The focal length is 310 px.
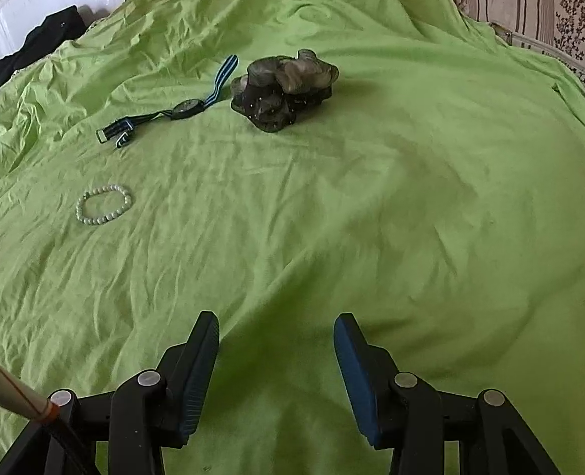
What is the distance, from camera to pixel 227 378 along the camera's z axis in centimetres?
11.7

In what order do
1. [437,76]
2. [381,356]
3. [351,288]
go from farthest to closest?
[437,76] → [351,288] → [381,356]

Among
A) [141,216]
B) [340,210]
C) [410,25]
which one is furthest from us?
[410,25]

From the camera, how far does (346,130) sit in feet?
0.763

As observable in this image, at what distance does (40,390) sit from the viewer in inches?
4.81

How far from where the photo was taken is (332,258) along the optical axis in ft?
0.498

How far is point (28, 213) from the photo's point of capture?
10.52 inches

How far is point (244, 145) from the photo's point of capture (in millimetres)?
251

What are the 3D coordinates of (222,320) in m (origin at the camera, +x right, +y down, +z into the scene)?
(-0.034, 0.040, 0.144)

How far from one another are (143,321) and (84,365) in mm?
48

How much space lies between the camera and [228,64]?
1.028 feet

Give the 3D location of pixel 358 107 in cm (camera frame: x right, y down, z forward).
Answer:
(6.0, -11.5, 25.1)

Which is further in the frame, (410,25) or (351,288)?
(410,25)

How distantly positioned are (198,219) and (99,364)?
0.372 ft

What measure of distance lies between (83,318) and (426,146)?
26.0 cm

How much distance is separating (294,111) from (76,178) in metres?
0.258

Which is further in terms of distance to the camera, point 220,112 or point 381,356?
point 220,112

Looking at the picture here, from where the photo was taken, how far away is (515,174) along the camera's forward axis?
156 millimetres

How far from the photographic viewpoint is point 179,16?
0.369 meters

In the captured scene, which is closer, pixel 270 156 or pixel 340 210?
pixel 340 210

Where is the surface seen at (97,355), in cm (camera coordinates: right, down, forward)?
(-10.9, 6.7, 13.9)

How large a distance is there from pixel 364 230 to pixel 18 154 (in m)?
0.654

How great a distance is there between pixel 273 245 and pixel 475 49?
1.096 feet
